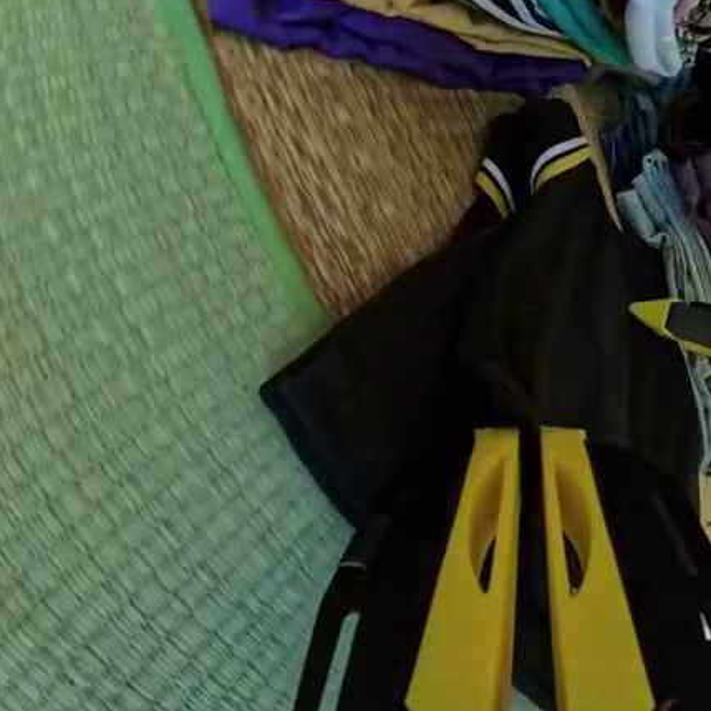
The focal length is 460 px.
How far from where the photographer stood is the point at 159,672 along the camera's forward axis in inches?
4.13

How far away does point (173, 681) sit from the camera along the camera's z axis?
106 mm

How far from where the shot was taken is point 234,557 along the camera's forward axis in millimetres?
130

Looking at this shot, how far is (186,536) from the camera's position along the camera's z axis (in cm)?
12.4

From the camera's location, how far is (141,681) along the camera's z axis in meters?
0.101

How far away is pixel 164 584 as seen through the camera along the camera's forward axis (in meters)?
0.115

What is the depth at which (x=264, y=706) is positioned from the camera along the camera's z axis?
11.7 centimetres

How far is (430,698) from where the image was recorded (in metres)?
0.056
